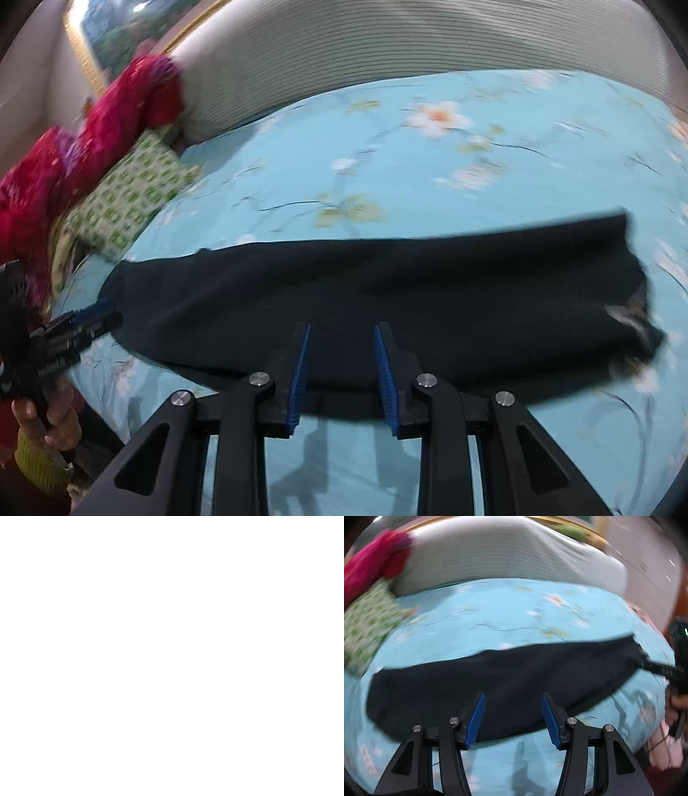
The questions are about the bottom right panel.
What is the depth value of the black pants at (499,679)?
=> Roughly 220mm.
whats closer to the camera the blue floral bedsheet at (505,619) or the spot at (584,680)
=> The spot at (584,680).
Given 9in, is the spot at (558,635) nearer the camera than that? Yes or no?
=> No.
